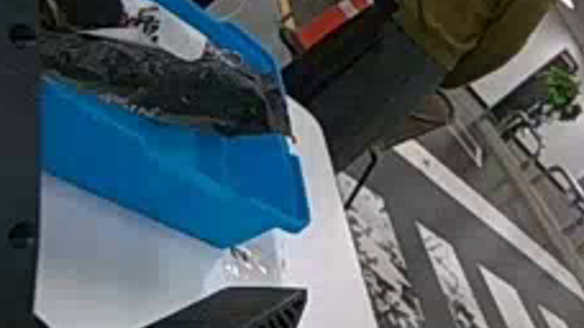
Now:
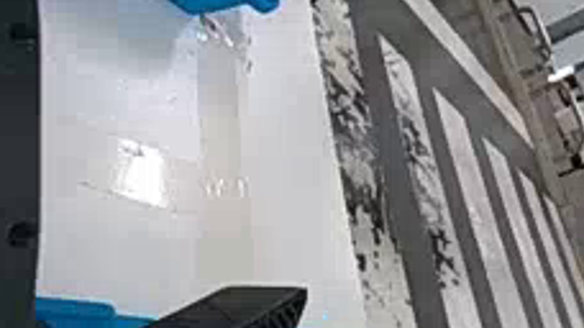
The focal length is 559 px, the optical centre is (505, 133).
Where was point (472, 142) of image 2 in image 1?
[529, 313]
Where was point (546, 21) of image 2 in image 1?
[577, 175]
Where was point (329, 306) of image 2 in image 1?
out of view
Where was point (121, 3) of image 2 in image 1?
[146, 253]
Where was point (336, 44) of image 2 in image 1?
[376, 240]
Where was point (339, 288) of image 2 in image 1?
out of view
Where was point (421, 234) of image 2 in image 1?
out of view
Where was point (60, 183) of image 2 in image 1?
out of view
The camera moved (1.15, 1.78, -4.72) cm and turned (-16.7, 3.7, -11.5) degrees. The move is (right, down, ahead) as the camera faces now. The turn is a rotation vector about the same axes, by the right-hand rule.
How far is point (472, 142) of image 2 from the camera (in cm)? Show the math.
Match in image 1: (529, 313)
Lens distortion: small
Corrected for the turn = (529, 313) rotated by (16.7, -3.7, 11.5) degrees = (474, 143)
Disparity in x = 474 - 472 = 2 px, too small to triangulate
Depth: about 446.3 cm
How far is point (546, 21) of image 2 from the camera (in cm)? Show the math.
Match in image 1: (577, 175)
Lens distortion: small
Corrected for the turn = (577, 175) rotated by (16.7, -3.7, 11.5) degrees = (548, 22)
Disparity in x = 548 - 546 = 2 px, too small to triangulate
Depth: about 705.8 cm
